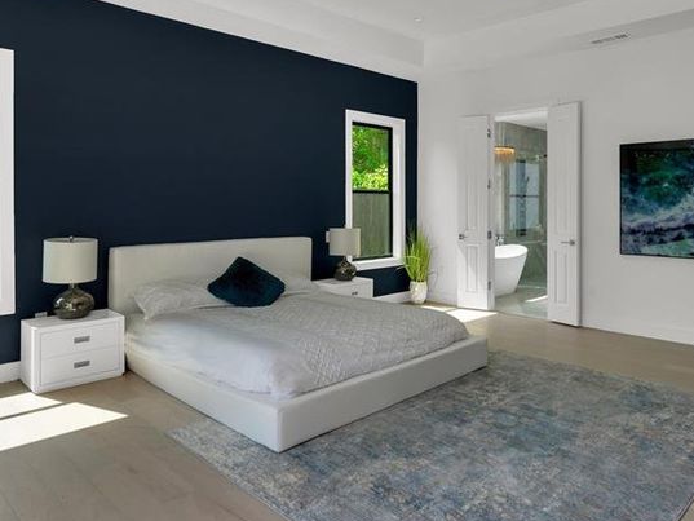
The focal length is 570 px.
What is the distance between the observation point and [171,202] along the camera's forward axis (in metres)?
5.00

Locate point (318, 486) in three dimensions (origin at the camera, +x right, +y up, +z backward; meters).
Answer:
(-0.12, -1.01, -2.69)

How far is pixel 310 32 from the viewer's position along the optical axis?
5177mm

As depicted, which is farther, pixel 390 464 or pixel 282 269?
pixel 282 269

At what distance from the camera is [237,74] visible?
5.31m

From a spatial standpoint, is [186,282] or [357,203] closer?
[186,282]

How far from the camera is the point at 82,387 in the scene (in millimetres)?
4111

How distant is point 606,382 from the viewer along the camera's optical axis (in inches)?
157

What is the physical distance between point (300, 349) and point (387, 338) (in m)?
0.62

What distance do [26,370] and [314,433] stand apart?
7.26 ft

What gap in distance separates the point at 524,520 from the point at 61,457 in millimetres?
2243

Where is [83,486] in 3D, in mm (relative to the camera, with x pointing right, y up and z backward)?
(-1167, -998, -2738)

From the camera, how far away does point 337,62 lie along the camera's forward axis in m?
6.15

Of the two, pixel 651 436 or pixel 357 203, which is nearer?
pixel 651 436

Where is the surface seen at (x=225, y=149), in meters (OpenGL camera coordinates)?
(-1.11, 1.04, -5.31)

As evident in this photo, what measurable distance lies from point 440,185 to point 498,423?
162 inches

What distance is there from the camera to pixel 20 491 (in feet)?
8.88

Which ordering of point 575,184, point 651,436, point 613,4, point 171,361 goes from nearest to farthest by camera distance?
point 651,436, point 171,361, point 613,4, point 575,184

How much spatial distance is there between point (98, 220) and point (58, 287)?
58 cm

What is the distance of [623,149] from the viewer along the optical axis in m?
5.26

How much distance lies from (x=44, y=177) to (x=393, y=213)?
3.95 meters

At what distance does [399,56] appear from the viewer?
6045 mm

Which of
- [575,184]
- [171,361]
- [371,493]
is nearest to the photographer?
[371,493]
